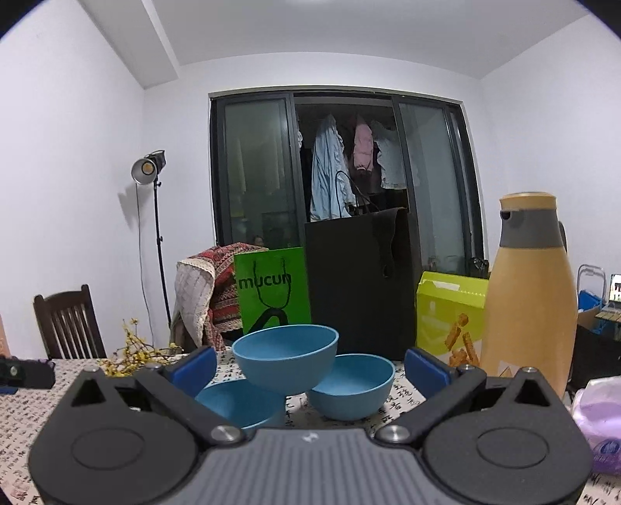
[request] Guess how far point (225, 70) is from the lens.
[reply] ~1.90m.
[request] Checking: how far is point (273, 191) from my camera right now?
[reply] ~2.20m.
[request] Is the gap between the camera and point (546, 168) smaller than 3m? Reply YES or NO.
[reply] YES.
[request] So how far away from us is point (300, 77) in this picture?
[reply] ~2.01m.
